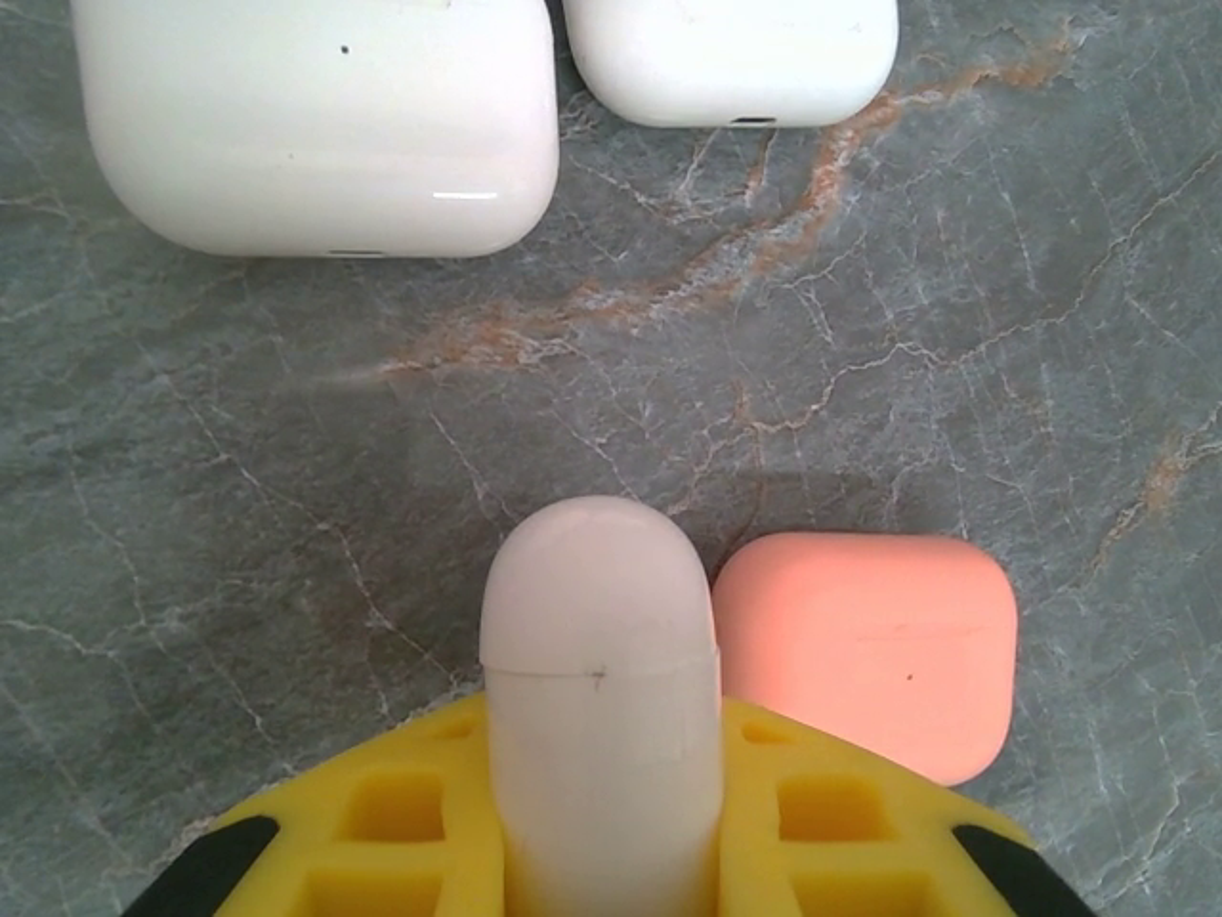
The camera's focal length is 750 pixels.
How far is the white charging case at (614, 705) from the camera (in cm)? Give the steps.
Physical size ≈ 1.9 cm
Opposite edges: (487, 705), (720, 705)
Apparent size = 720 - 487 = 233 px
Depth = focal length · physical size / apparent size = 750 · 1.9 / 233 = 6.1 cm
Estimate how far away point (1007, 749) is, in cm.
15.8
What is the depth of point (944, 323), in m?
0.153
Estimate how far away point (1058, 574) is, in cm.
16.4
